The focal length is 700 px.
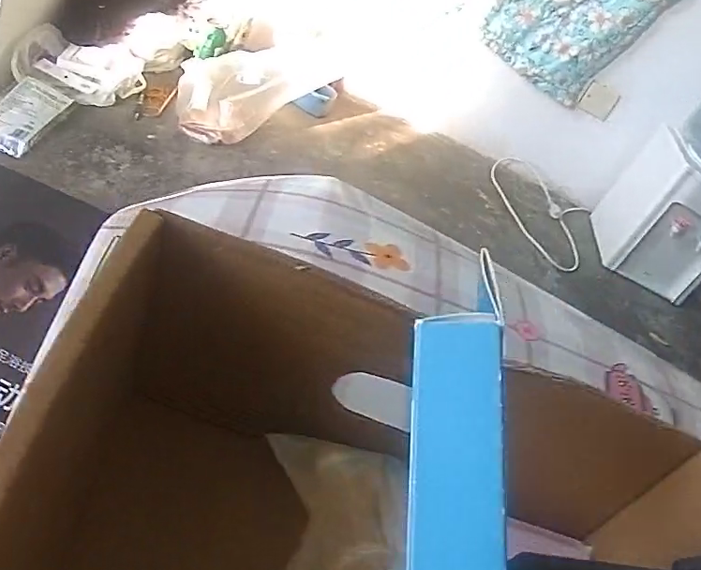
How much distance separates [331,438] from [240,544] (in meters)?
0.072

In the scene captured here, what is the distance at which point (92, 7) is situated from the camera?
1419 millimetres

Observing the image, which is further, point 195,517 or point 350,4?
point 350,4

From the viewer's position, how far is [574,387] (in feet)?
0.996

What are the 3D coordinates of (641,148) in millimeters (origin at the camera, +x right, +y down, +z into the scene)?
(743, -385, 1722)

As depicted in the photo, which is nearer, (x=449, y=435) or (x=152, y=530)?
(x=449, y=435)

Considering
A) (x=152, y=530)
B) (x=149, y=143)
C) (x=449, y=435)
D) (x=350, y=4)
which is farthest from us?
(x=350, y=4)

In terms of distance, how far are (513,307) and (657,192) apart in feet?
4.060

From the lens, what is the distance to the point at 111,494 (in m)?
0.284

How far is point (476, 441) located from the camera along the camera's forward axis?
5.60 inches

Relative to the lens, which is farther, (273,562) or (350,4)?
(350,4)

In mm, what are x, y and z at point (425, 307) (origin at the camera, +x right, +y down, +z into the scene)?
(52, 16, 489)

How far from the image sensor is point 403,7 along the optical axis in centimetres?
163.5

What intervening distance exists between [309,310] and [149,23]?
1.371 meters

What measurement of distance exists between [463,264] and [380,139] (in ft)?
3.851

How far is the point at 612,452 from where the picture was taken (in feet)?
1.049

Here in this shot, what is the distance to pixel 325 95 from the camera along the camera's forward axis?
162.9 cm

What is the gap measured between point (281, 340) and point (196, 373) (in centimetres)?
4.5

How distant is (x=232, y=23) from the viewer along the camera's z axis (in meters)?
1.532

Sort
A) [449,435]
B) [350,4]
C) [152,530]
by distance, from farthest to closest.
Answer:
[350,4] > [152,530] > [449,435]

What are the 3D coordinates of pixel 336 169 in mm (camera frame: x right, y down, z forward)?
(-33, -252, 1516)

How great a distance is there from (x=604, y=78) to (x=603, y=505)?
5.048ft

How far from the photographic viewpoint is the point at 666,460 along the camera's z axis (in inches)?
12.48
